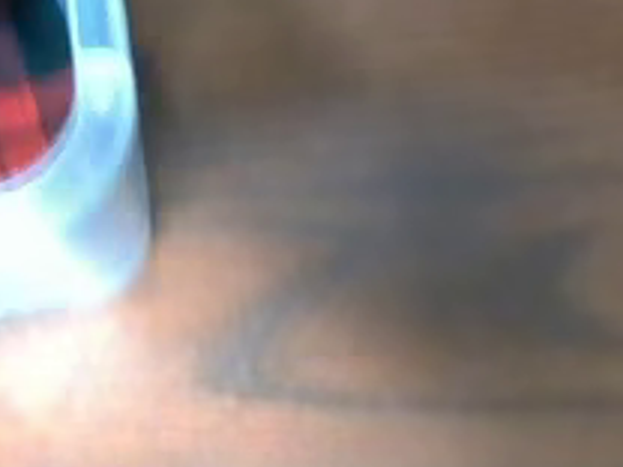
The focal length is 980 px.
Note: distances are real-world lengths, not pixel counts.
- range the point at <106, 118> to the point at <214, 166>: 14 centimeters
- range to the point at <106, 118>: 19 centimeters
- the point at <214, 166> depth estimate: 33 centimeters
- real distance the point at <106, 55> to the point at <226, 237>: 14 centimeters
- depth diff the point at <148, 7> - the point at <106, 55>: 15 centimeters
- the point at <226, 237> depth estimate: 32 centimeters
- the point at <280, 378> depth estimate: 31 centimeters
